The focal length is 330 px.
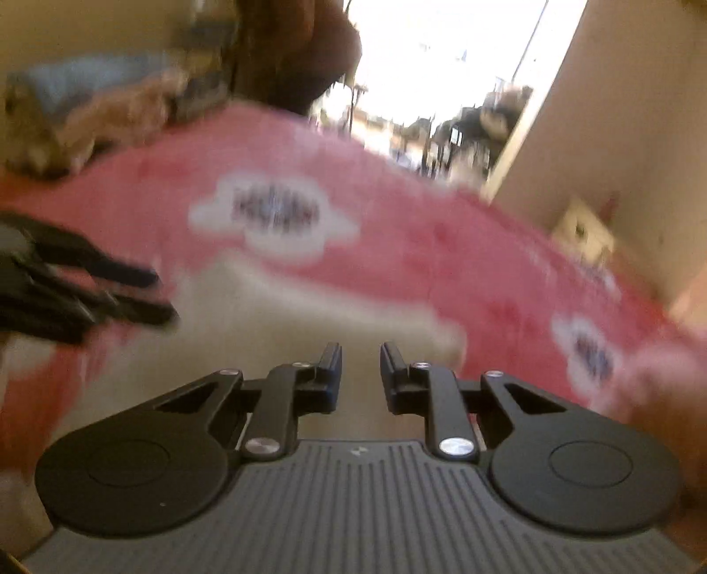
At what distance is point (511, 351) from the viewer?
0.423 m

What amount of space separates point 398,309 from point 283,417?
36.2 centimetres

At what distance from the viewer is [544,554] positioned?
0.102ft

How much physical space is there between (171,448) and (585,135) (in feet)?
5.667

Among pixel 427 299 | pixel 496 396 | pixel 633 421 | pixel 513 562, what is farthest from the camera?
pixel 427 299

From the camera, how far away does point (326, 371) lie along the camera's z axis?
10.0 cm

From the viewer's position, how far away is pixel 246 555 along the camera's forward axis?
33 mm

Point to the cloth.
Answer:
[309,318]

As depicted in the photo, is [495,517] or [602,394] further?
[602,394]

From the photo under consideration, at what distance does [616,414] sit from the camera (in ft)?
0.596

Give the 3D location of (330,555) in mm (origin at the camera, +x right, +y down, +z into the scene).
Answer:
(-4, 35, 35)

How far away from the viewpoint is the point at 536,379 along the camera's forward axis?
39.8 centimetres

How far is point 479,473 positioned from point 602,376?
554 millimetres

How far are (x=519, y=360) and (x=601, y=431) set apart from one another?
0.400 meters

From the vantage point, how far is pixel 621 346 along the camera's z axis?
0.522 meters

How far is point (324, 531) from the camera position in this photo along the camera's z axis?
0.039 meters

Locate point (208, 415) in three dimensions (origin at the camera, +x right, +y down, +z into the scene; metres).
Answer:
(-0.035, 0.026, 0.066)

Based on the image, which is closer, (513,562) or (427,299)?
(513,562)
